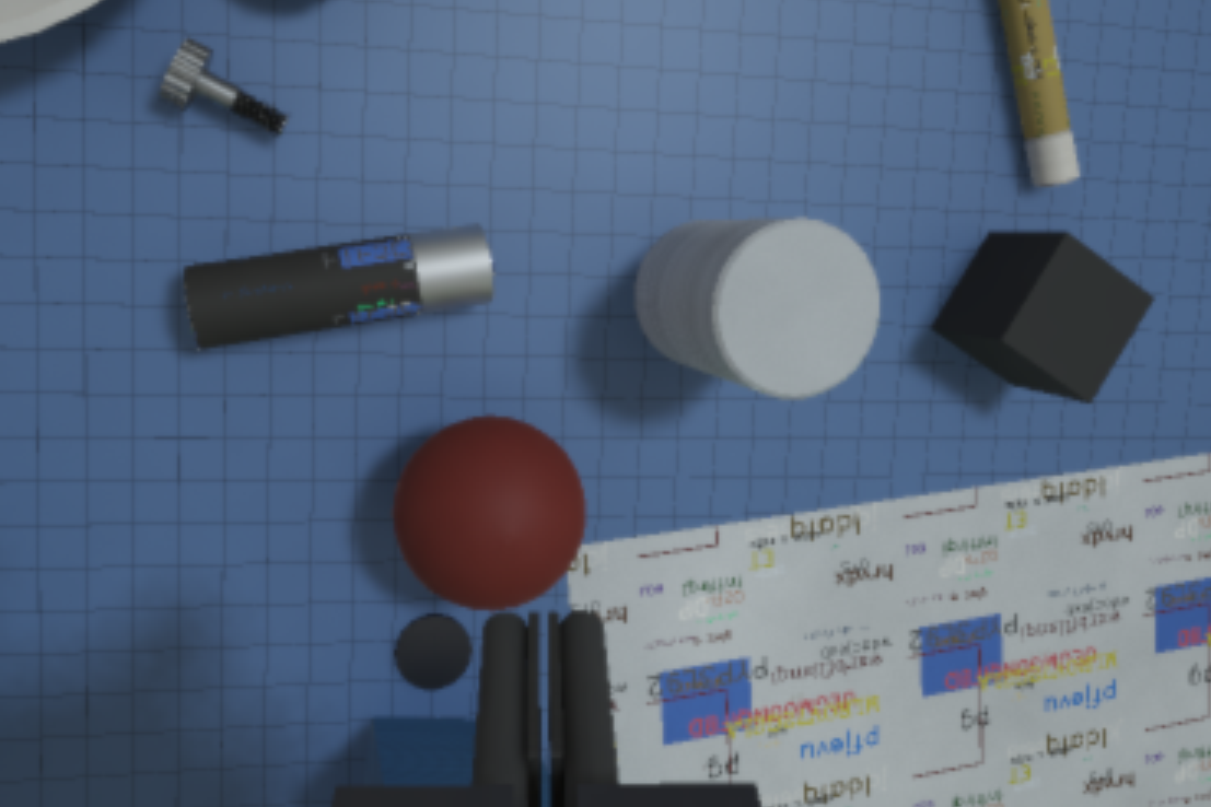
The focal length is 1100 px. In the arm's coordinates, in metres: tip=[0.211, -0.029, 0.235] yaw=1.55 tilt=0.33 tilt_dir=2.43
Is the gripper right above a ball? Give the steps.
Ball: pixel (490, 513)
Spot straight below the gripper: (408, 428)
Offset right in the image ≈ 0.012 m
Offset up in the image ≈ -0.010 m
Image right, in the arm's axes = (cos(yaw), sin(yaw)) = (cos(1.55), sin(1.55)) = (0.021, 1.000)
Image up, in the arm's axes = (-sin(yaw), cos(yaw)) = (-1.000, 0.021)
Move = offset right · image right + offset up · image up = 0.012 · (0.021, 1.000) + (-0.010) · (-1.000, 0.021) = (0.010, 0.012) m
Target = tip + move = (0.211, -0.029) + (0.010, 0.012) = (0.221, -0.017) m
Length of the move = √(0.010² + 0.012²) = 0.016 m
Lined up (within 0.02 m)? 0.016 < 0.02, so yes
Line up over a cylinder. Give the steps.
Cylinder: pixel (759, 303)
Spot straight below the gripper: (408, 428)
Offset right in the image ≈ 0.065 m
Offset up in the image ≈ 0.032 m
Image right, in the arm's axes = (cos(yaw), sin(yaw)) = (cos(1.55), sin(1.55)) = (0.021, 1.000)
Image up, in the arm's axes = (-sin(yaw), cos(yaw)) = (-1.000, 0.021)
Move = offset right · image right + offset up · image up = 0.065 · (0.021, 1.000) + 0.032 · (-1.000, 0.021) = (-0.031, 0.066) m
Target = tip + move = (0.211, -0.029) + (-0.031, 0.066) = (0.180, 0.037) m
Length of the move = √((-0.031)² + 0.066²) = 0.073 m
Lined up to begin with (within 0.02 m)? 0.073 ≥ 0.02, so no
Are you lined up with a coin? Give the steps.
Coin: pixel (431, 651)
Spot straight below the gripper: (408, 428)
Offset right in the image ≈ 0.004 m
Offset up in the image ≈ -0.054 m
Image right, in the arm's axes = (cos(yaw), sin(yaw)) = (cos(1.55), sin(1.55)) = (0.021, 1.000)
Image up, in the arm's axes = (-sin(yaw), cos(yaw)) = (-1.000, 0.021)
Move = offset right · image right + offset up · image up = 0.004 · (0.021, 1.000) + (-0.054) · (-1.000, 0.021) = (0.054, 0.003) m
Target = tip + move = (0.211, -0.029) + (0.054, 0.003) = (0.265, -0.026) m
Length of the move = √(0.054² + 0.003²) = 0.054 m
Lined up (within 0.02 m)? 0.054 ≥ 0.02, so no
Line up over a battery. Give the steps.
Battery: pixel (339, 287)
Spot straight below the gripper: (408, 428)
Offset right in the image ≈ -0.016 m
Offset up in the image ≈ 0.035 m
Image right, in the arm's axes = (cos(yaw), sin(yaw)) = (cos(1.55), sin(1.55)) = (0.021, 1.000)
Image up, in the arm's axes = (-sin(yaw), cos(yaw)) = (-1.000, 0.021)
Move = offset right · image right + offset up · image up = -0.016 · (0.021, 1.000) + 0.035 · (-1.000, 0.021) = (-0.035, -0.015) m
Target = tip + move = (0.211, -0.029) + (-0.035, -0.015) = (0.176, -0.044) m
Length of the move = √((-0.035)² + (-0.015)²) = 0.038 m
Lined up to begin with (within 0.02 m)? 0.038 ≥ 0.02, so no
